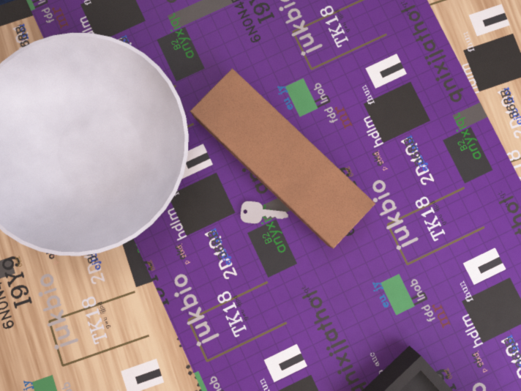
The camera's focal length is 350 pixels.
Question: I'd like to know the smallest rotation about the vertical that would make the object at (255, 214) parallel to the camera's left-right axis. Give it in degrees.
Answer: 6

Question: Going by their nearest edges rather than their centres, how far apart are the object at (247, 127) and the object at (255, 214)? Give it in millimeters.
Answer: 4

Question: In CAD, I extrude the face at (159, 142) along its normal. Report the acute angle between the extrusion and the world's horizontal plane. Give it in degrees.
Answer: 56

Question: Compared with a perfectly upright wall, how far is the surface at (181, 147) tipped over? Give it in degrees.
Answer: 31

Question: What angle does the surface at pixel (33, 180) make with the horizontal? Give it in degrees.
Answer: 39

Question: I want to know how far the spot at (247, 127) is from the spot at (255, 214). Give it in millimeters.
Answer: 80

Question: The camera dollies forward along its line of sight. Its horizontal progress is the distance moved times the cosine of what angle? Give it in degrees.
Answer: 87

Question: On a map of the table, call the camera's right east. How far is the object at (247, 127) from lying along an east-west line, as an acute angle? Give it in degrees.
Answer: 44

